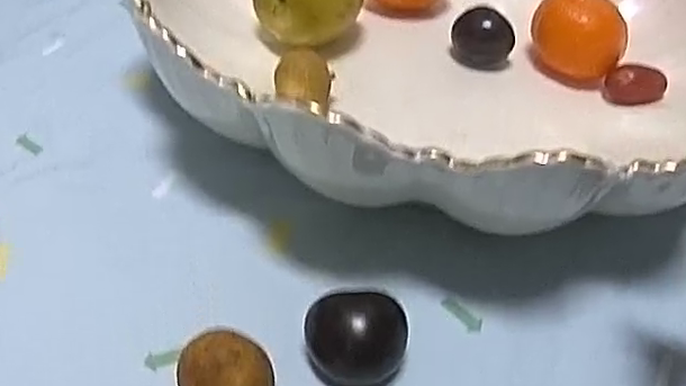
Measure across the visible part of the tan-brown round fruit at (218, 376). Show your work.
True size ≈ 2.5 cm
Edges: (176, 375), (273, 379)
Size in the image = √((273 - 176)² + (379 - 375)²) = 97 px
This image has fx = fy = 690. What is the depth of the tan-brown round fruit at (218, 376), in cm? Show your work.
Distance = focal length · true size / size in the image = 690 · 2.5 / 97 = 17.8 cm
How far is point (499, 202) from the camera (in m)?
0.180
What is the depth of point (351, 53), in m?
0.294
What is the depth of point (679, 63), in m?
0.275
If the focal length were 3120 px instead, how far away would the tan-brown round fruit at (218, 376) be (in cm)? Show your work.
Distance = focal length · true size / size in the image = 3120 · 2.5 / 97 = 80.4 cm
